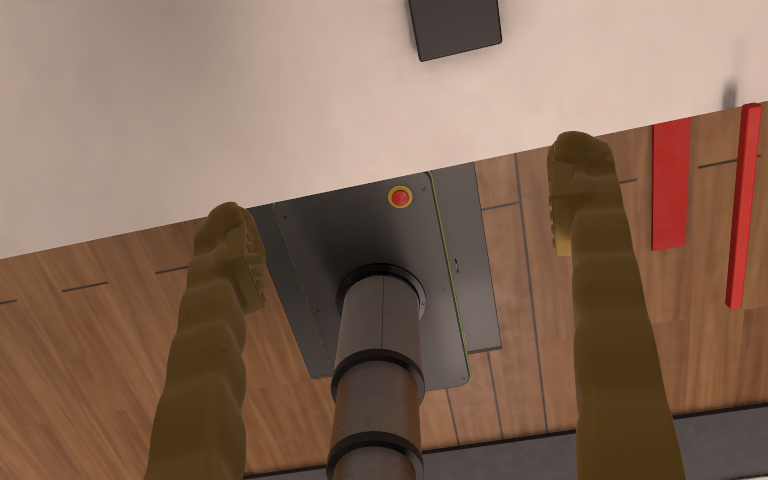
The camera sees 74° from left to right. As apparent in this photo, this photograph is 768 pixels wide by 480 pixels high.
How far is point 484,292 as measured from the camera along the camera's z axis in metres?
1.209

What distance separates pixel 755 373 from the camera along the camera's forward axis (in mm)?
1493

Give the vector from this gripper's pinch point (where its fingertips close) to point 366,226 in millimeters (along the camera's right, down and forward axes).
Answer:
(-40, -14, 857)

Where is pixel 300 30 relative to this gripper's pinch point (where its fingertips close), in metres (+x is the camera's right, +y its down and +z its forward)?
(-0.067, -0.143, 0.209)

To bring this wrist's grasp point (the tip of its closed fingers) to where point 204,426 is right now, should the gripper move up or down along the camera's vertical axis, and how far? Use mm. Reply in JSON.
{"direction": "down", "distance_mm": 44}

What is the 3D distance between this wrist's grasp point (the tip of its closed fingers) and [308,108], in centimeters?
26.1

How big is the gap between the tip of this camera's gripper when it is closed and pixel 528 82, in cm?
26.9

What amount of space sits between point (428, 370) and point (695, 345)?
2.669 ft

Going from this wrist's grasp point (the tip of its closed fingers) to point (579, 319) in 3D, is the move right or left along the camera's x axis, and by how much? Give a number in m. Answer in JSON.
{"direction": "right", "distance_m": 0.030}

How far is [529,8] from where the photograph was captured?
0.372 metres

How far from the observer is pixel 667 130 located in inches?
45.79

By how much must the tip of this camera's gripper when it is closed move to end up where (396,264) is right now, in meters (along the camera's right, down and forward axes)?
(0.021, 0.064, 0.899)

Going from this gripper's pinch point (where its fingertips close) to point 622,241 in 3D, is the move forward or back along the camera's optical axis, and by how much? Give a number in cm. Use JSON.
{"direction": "back", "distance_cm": 6.6}

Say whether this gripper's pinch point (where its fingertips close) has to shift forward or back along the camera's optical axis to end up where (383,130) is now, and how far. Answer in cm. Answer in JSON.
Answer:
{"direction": "forward", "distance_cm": 24.2}

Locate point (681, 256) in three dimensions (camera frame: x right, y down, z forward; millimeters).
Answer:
(769, 43, 1325)

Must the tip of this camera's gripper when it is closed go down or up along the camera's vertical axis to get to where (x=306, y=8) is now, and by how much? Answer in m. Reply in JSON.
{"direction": "up", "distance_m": 0.156}

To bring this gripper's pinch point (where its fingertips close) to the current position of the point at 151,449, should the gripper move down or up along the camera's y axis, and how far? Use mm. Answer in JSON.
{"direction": "down", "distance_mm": 47}

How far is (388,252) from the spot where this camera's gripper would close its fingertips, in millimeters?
886

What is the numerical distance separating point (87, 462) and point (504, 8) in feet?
6.450

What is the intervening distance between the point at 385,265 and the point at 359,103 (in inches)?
26.76
